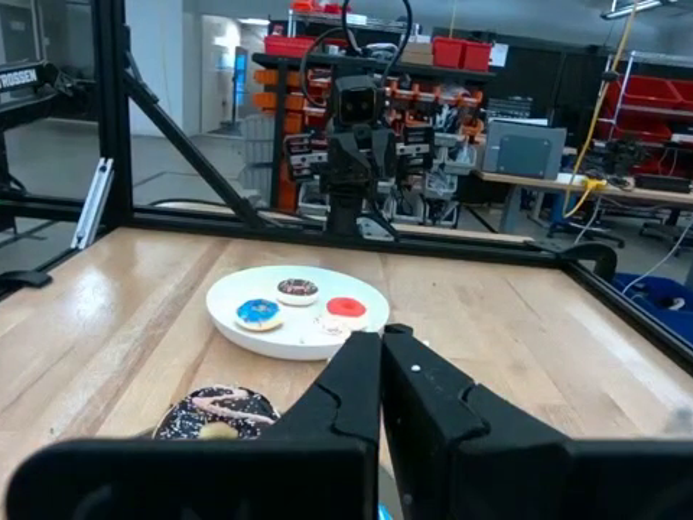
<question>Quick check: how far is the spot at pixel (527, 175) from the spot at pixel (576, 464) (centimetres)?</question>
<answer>Best guess: 232.6 centimetres.</answer>
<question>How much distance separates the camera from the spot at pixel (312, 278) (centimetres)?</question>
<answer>I'd estimate 56.1 centimetres.</answer>
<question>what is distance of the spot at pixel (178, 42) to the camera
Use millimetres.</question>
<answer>It's roughly 4468 millimetres from the lens.</answer>
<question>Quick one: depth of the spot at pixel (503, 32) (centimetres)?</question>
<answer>395.8 centimetres or so.</answer>
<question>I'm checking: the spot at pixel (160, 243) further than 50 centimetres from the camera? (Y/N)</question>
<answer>Y.</answer>
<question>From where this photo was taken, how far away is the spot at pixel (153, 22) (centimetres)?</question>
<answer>Looks like 437.0 centimetres.</answer>
